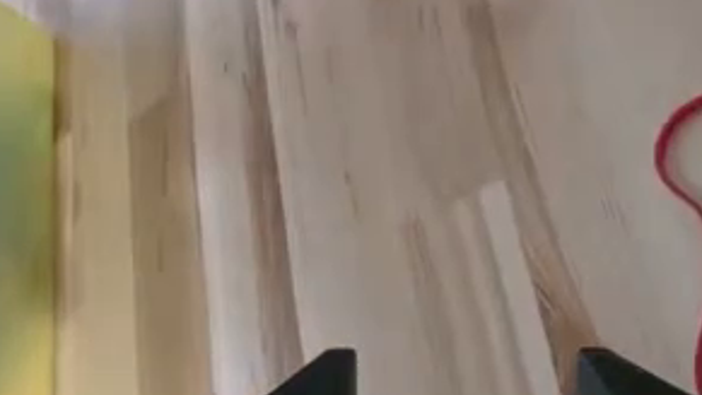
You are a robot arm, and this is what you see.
camera to point (x=136, y=87) longer than camera to point (x=252, y=148)? Write 1 for yes and 0 for no.
Answer: 1
Next, the distance between point (x=322, y=99) and point (x=136, y=87).
Answer: 5.0 inches
Tell me by how much point (x=413, y=232) is farther from the camera than point (x=548, y=319).
Answer: 1.6 inches
Need the closer of point (x=645, y=177) and point (x=317, y=148) to the camera.
Answer: point (x=645, y=177)
More than 29 inches between the camera and point (x=322, y=99)? Write 1 for yes and 0 for no.
Answer: 0
